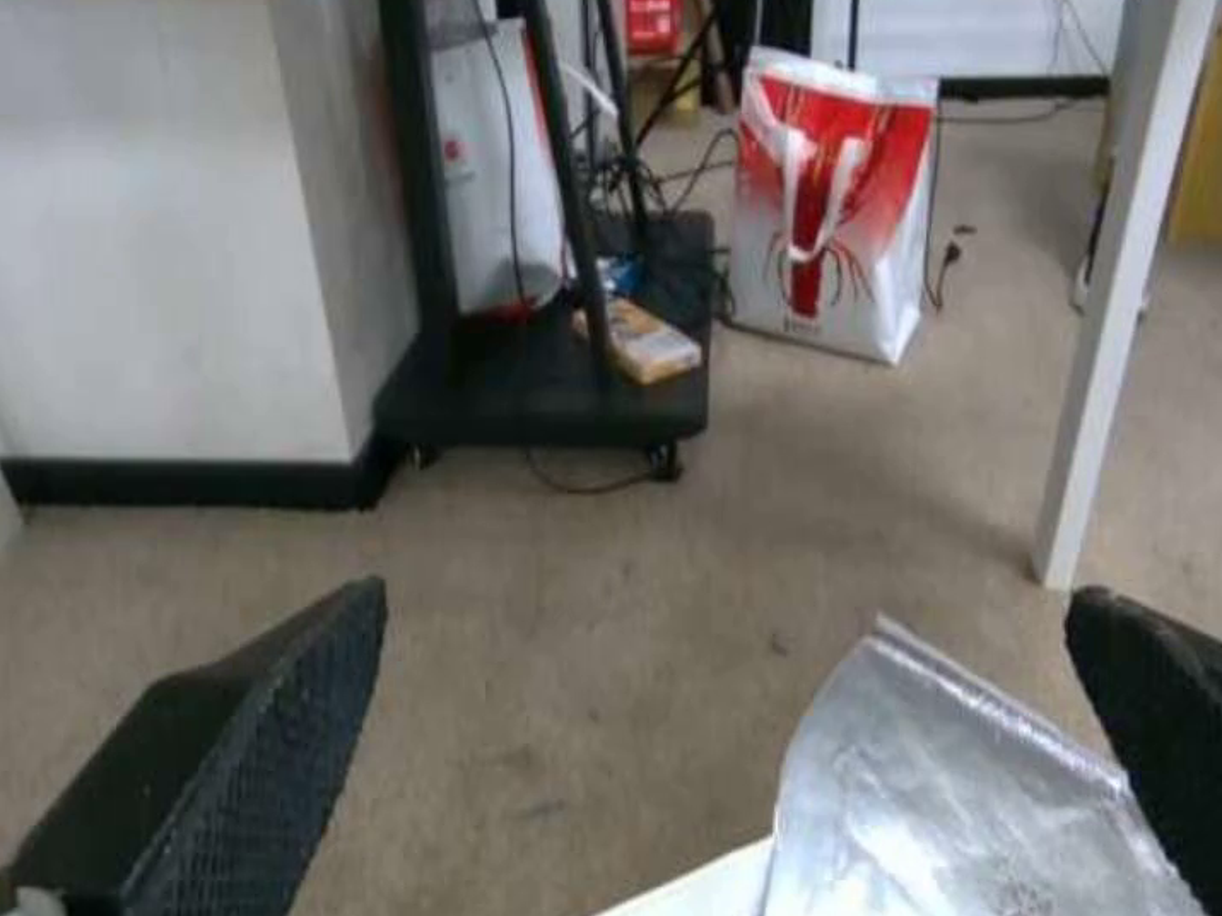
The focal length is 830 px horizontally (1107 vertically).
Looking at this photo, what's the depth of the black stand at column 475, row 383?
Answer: 105 centimeters.
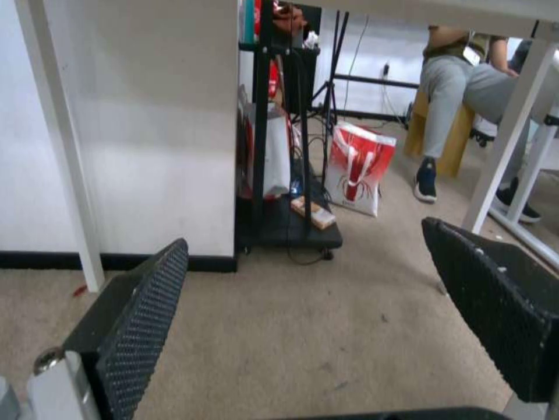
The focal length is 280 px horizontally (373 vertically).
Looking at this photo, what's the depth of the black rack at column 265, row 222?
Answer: 111 centimeters.
